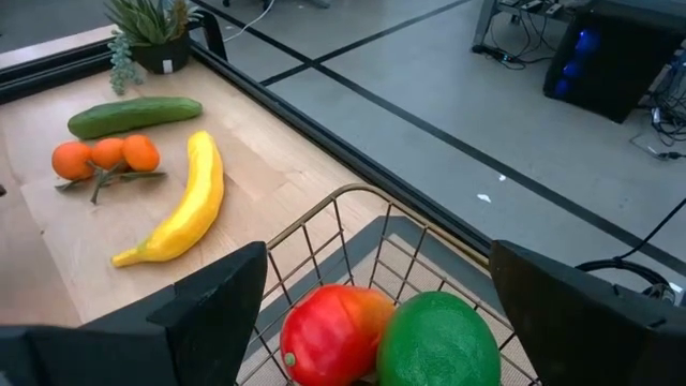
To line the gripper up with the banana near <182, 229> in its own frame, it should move 16.6 centimetres left and 9.2 centimetres down.
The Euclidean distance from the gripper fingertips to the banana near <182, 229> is 27.6 centimetres.
